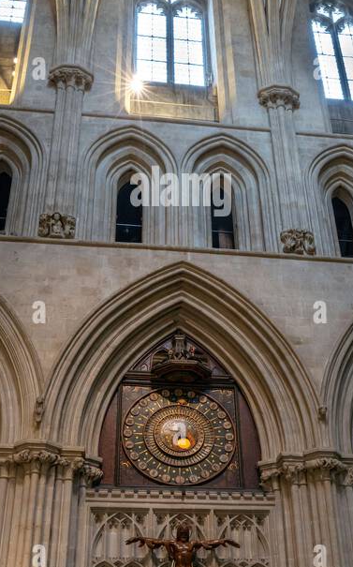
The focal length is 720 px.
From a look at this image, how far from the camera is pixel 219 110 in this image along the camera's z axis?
13987 mm

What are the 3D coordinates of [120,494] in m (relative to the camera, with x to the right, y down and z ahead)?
(-0.76, 2.83, 9.97)

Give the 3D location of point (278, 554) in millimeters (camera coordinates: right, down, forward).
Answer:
(1361, 3576, 9839)

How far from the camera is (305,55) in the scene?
14.7 metres

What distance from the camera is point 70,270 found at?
432 inches

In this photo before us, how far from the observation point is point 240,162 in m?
13.0

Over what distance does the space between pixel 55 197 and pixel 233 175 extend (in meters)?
3.30

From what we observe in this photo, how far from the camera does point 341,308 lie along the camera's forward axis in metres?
11.3

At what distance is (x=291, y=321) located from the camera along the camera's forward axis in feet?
36.2

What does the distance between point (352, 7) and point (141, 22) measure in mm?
5145

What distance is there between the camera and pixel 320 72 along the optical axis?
14.9 meters

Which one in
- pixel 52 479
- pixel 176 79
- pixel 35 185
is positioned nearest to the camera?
pixel 52 479

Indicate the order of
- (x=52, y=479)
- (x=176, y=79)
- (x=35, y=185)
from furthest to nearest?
(x=176, y=79) → (x=35, y=185) → (x=52, y=479)

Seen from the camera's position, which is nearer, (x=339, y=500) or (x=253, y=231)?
(x=339, y=500)

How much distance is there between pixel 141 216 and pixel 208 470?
4.45m

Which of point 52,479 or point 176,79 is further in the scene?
point 176,79

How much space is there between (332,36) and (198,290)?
8.16m

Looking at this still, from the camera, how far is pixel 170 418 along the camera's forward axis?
1064 centimetres

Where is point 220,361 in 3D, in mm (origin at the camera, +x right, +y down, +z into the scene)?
(677, 1168, 11134)

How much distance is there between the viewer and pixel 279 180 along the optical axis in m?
12.6

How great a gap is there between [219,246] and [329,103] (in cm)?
462

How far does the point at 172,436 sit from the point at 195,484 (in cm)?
73
